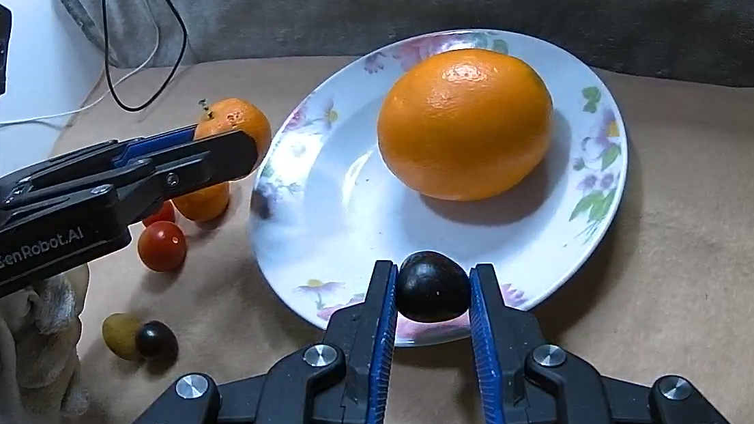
Relative to the yellow-green fruit at pixel (119, 334), which way is the large orange at pixel (465, 124) in the photo: right or left? Return JSON.

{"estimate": "right"}

If the small dark plum-like fruit at pixel (433, 286) stays put, does the yellow-green fruit at pixel (119, 334) need a nudge closer to the camera or farther from the camera to meet it? Return JSON.

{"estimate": "closer"}

With respect to the image's vertical axis, is the small dark plum-like fruit at pixel (433, 286) displaced down or up from the large orange at pixel (465, 124)? Return JSON.

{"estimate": "down"}

On the image's horizontal axis, does the small dark plum-like fruit at pixel (433, 286) fall left or right of the yellow-green fruit at pixel (119, 334)? Return JSON.

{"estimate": "right"}

Does the large orange at pixel (465, 124) have a width below 4 centimetres? Return JSON.

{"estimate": false}

vertically in the picture, does the large orange at pixel (465, 124) go down or up to reach the yellow-green fruit at pixel (119, 334)? Return JSON.

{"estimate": "down"}

